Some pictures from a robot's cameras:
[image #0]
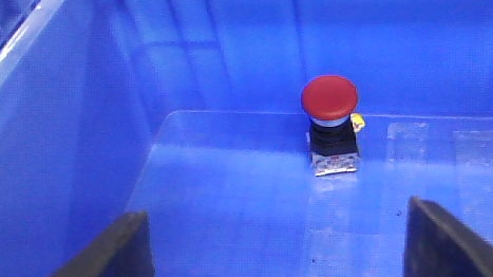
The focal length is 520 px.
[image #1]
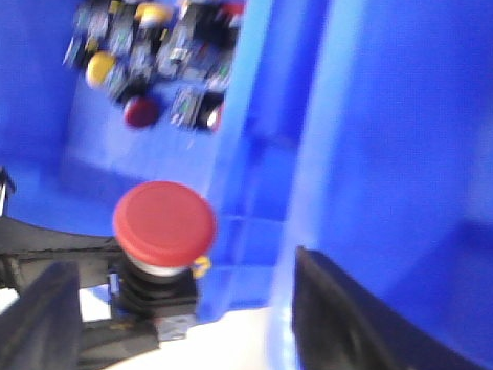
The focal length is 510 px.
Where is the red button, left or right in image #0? Right.
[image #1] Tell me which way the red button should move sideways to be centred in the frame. Right.
